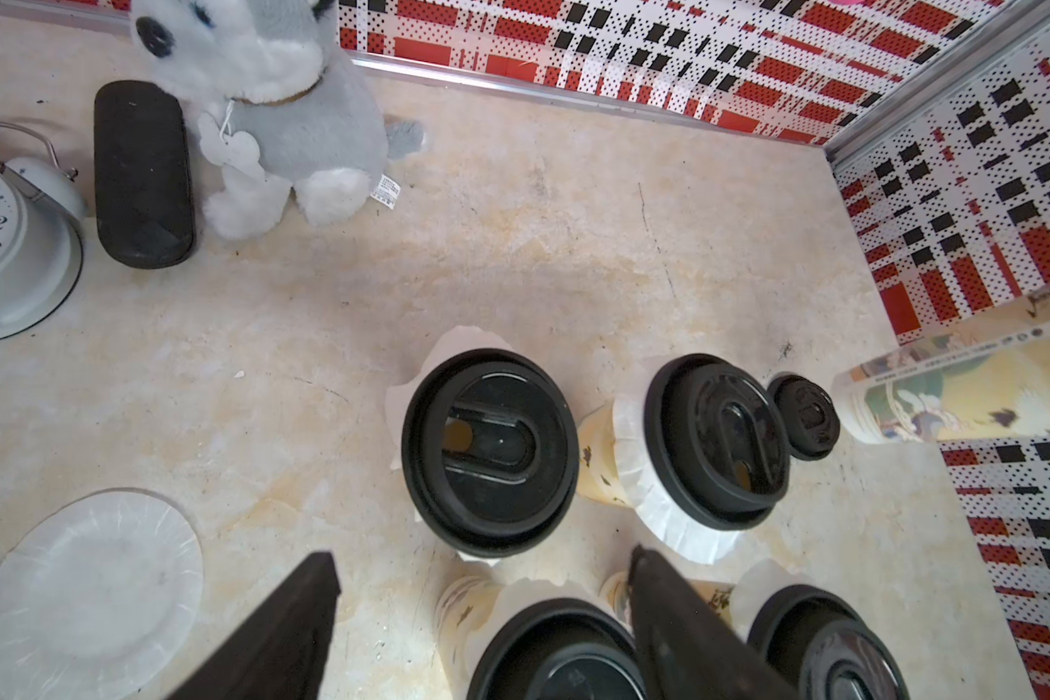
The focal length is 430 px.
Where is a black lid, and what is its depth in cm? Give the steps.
Position in the image: (489, 478)
Edge pixels: (402, 459), (577, 446)
Apparent span = √((577 - 402)² + (459 - 446)²) = 175 px
True span ≈ 8.1 cm
Distance = focal length × true span / apparent span = 430 × 8.1 / 175 = 19.9 cm
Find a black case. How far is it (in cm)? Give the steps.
Position in the image: (141, 150)
Edge pixels: (131, 80), (150, 268)
Apparent span = √((150 - 131)² + (268 - 80)²) = 189 px
True span ≈ 15.9 cm
Distance = focal length × true span / apparent span = 430 × 15.9 / 189 = 36.2 cm
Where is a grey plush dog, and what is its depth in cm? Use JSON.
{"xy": [233, 29], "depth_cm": 23.4}
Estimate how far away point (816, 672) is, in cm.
19.8
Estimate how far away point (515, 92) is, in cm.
53.0
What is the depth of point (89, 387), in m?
0.312
